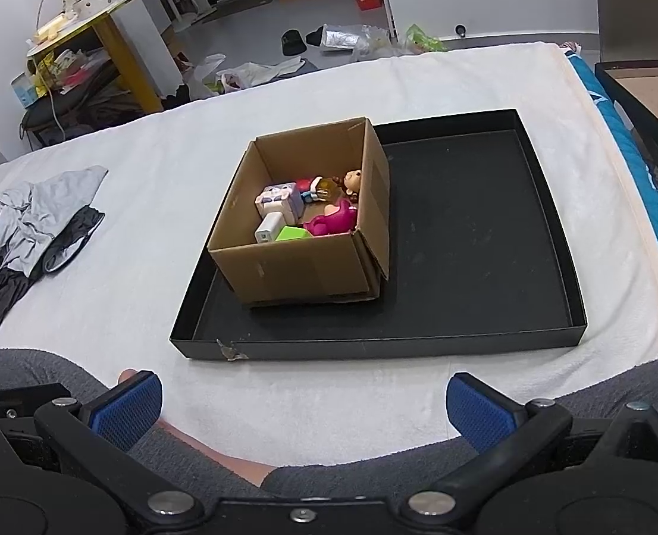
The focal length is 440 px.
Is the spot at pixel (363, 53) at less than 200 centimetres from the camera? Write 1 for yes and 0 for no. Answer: 1
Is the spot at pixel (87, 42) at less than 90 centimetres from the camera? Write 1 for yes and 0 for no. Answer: 0
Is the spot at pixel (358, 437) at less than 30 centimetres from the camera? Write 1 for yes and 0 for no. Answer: 0
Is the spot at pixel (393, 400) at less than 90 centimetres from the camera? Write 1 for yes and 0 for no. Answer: 1
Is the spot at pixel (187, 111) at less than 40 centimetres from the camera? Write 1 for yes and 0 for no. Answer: 0
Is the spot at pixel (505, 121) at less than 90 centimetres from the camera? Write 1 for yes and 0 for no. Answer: 1
